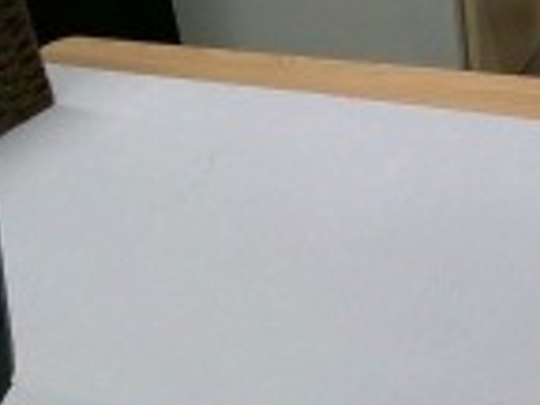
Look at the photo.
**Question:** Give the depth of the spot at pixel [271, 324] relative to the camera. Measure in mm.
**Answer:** around 371 mm

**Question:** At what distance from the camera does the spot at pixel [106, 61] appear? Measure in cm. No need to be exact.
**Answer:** around 72 cm

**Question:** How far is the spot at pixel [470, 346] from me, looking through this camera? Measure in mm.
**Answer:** around 333 mm

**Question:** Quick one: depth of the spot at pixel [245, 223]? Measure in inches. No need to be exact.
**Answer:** around 18 in

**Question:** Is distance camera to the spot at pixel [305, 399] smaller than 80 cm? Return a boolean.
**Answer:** true

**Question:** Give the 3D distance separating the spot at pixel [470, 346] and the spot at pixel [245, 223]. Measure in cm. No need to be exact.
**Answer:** around 16 cm

